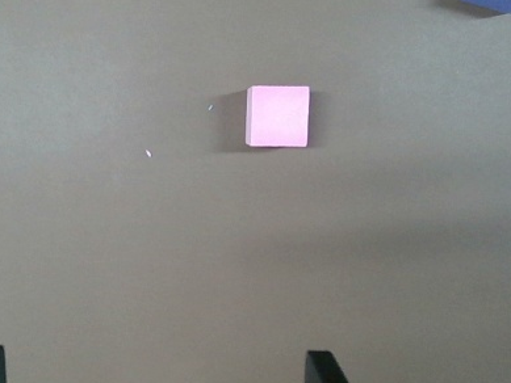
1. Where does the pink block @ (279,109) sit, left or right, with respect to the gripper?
Right.
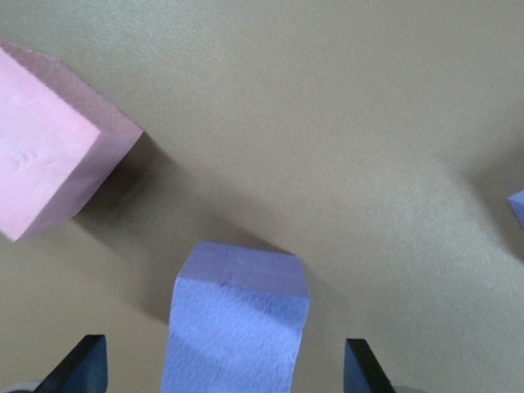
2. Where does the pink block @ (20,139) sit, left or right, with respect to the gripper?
Left.
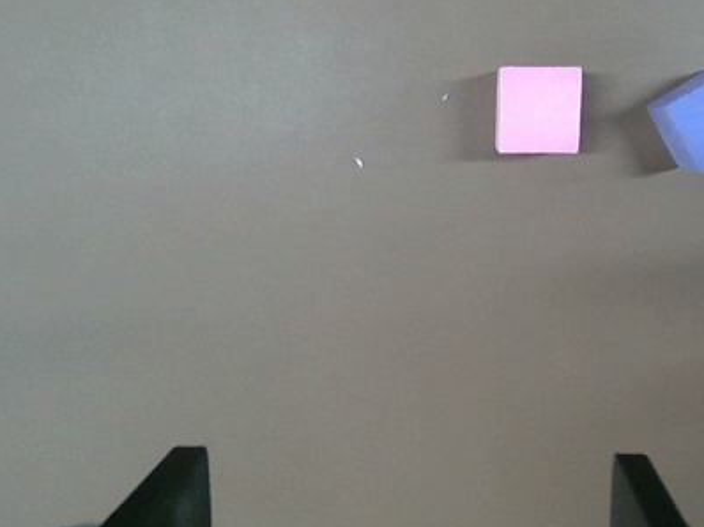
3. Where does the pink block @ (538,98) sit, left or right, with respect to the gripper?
Right.
